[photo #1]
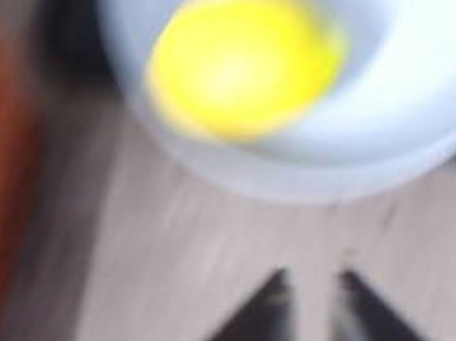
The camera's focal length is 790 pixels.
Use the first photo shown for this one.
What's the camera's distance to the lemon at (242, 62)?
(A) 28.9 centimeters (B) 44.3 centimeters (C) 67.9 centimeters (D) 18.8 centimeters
A
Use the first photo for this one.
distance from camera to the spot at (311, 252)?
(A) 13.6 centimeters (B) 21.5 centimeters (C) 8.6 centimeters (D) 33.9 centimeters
D
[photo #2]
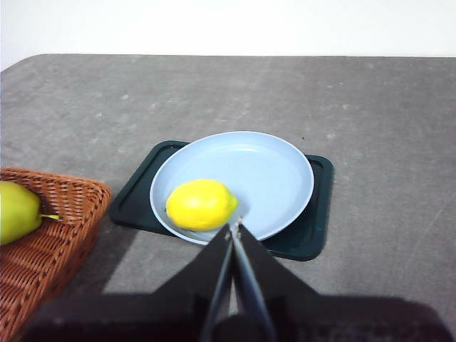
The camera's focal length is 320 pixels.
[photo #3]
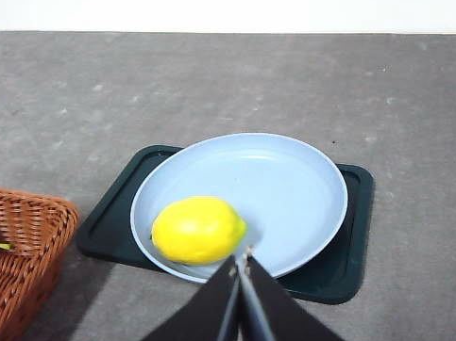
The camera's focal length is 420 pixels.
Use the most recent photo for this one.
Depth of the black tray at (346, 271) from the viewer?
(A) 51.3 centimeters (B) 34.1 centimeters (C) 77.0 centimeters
B
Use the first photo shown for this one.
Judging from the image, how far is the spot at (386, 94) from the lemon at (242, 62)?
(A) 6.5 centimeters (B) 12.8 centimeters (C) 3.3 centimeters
A
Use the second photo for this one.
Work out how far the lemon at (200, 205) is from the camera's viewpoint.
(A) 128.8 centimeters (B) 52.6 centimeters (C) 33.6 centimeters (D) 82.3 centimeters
C
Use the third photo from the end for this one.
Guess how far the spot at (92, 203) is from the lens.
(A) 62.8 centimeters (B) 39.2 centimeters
B
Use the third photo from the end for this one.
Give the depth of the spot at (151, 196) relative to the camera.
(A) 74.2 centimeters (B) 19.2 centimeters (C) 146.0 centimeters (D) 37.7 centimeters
D
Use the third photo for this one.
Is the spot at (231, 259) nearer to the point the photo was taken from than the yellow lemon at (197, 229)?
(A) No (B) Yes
B
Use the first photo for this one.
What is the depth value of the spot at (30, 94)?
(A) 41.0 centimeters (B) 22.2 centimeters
A
